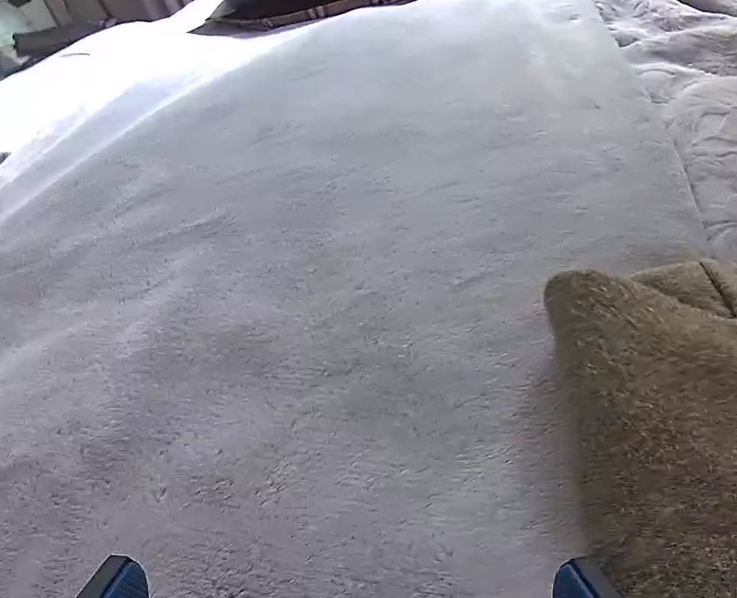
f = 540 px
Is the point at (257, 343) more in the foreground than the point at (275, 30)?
Yes.
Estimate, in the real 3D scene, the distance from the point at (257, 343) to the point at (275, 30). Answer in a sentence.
It comes to 0.473 m.
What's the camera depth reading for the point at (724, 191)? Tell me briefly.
Estimated at 0.215 m.
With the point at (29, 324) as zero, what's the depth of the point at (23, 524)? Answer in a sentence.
Depth difference is -0.070 m.
